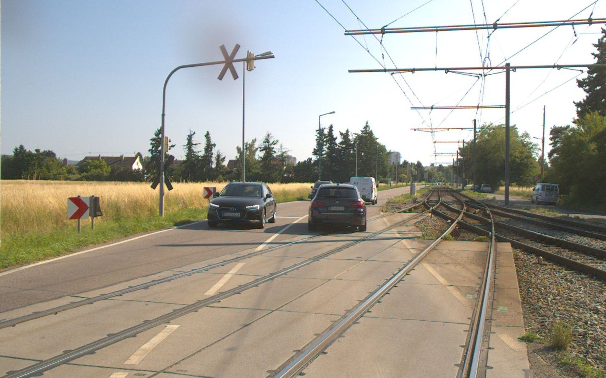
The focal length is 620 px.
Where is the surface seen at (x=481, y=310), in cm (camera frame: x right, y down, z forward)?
(219, 143, 757)

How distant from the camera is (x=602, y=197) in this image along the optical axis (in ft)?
155

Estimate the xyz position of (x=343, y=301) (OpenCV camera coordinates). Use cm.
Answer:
(52, 139, 807)

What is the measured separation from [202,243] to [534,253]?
802 centimetres

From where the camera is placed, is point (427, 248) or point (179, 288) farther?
point (427, 248)

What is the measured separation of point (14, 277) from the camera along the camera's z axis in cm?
960

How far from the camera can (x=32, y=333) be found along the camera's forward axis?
6.48m

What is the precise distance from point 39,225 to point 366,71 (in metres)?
13.9

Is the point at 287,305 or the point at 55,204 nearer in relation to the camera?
the point at 287,305

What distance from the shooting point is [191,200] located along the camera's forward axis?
97.8 feet

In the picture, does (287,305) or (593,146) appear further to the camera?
(593,146)

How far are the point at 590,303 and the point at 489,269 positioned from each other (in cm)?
287

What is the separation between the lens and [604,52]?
61.0 meters

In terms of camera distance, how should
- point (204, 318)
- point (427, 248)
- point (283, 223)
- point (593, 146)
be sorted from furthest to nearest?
point (593, 146) > point (283, 223) > point (427, 248) > point (204, 318)

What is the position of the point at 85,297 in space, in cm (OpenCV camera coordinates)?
(-289, 137, 844)

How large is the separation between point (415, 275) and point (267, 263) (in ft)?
9.52

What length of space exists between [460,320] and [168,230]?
509 inches

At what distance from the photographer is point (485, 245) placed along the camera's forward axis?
1519 cm

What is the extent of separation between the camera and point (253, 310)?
7466 mm

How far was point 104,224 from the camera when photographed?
60.7 feet

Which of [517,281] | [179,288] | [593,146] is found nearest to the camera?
[179,288]

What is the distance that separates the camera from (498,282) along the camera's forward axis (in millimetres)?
9551

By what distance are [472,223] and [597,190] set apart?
93.4 ft
